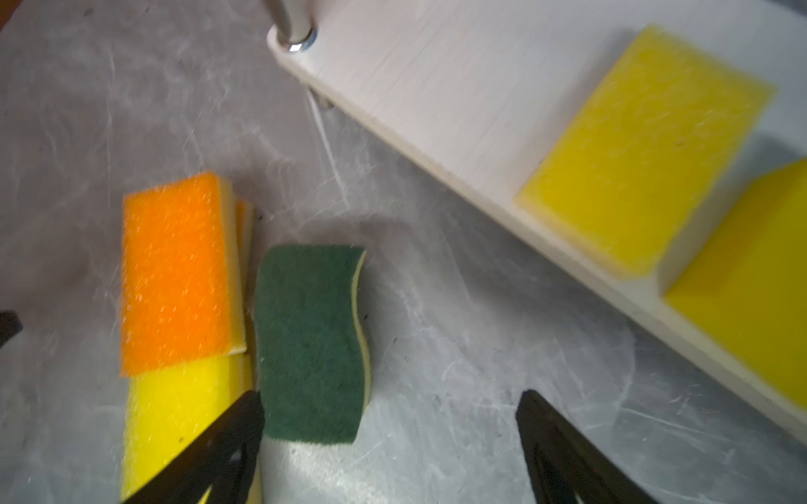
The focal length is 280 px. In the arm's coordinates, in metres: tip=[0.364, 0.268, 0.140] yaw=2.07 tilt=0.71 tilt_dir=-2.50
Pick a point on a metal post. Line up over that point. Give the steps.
Metal post: at (298, 19)
Where the gripper would land: (412, 355)
Offset right in the picture ≈ -0.067 m
Offset up in the picture ≈ 0.209 m
Picture right, in the arm's axes = (cos(yaw), sin(yaw)) = (cos(2.07), sin(2.07)) = (-0.479, 0.878)
Picture up, in the arm's axes = (-sin(yaw), cos(yaw)) = (-0.878, -0.479)
Move = offset right × picture right + offset up × picture up = -0.067 × (-0.479, 0.878) + 0.209 × (-0.878, -0.479) = (-0.151, -0.159) m
Goal = tip + move = (0.364, 0.268) + (-0.151, -0.159) = (0.213, 0.109) m
Length of the move = √((-0.151)² + (-0.159)²) = 0.219 m
Lined up to begin with (within 0.02 m)? 0.219 ≥ 0.02, so no
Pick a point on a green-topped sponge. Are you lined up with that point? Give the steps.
Green-topped sponge: at (309, 334)
Where the gripper would land: (412, 355)
Offset right in the picture ≈ -0.060 m
Offset up in the picture ≈ 0.017 m
Picture right, in the arm's axes = (cos(yaw), sin(yaw)) = (cos(2.07), sin(2.07)) = (-0.479, 0.878)
Picture up, in the arm's axes = (-sin(yaw), cos(yaw)) = (-0.878, -0.479)
Move = offset right × picture right + offset up × picture up = -0.060 × (-0.479, 0.878) + 0.017 × (-0.878, -0.479) = (0.014, -0.061) m
Goal = tip + move = (0.364, 0.268) + (0.014, -0.061) = (0.378, 0.207) m
Length of the move = √(0.014² + (-0.061)²) = 0.063 m
Lined up (within 0.02 m)? 0.063 ≥ 0.02, so no
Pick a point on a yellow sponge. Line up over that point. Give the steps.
Yellow sponge: at (651, 140)
Where the gripper would land: (412, 355)
Offset right in the picture ≈ 0.127 m
Offset up in the picture ≈ 0.105 m
Picture right, in the arm's axes = (cos(yaw), sin(yaw)) = (cos(2.07), sin(2.07)) = (-0.479, 0.878)
Picture up, in the arm's axes = (-sin(yaw), cos(yaw)) = (-0.878, -0.479)
Move = offset right × picture right + offset up × picture up = 0.127 × (-0.479, 0.878) + 0.105 × (-0.878, -0.479) = (-0.153, 0.061) m
Goal = tip + move = (0.364, 0.268) + (-0.153, 0.061) = (0.211, 0.329) m
Length of the move = √((-0.153)² + 0.061²) = 0.165 m
Lined up to begin with (within 0.02 m)? 0.165 ≥ 0.02, so no
